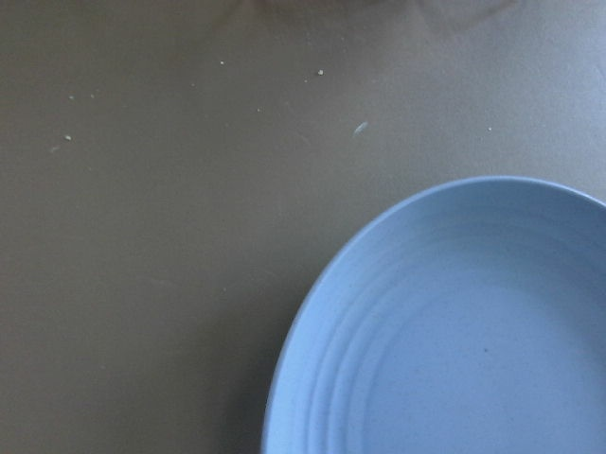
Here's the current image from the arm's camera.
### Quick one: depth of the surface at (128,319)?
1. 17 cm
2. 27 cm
1. 17 cm

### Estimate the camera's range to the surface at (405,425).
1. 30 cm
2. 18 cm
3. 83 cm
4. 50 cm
2. 18 cm

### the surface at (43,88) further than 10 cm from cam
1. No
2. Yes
2. Yes

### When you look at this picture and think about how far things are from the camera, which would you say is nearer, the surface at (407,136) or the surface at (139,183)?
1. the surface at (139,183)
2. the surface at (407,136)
1. the surface at (139,183)

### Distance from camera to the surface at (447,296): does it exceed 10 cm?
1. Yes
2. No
1. Yes

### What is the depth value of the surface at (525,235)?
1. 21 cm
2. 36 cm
1. 21 cm

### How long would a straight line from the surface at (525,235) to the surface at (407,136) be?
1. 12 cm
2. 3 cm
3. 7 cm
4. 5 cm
3. 7 cm

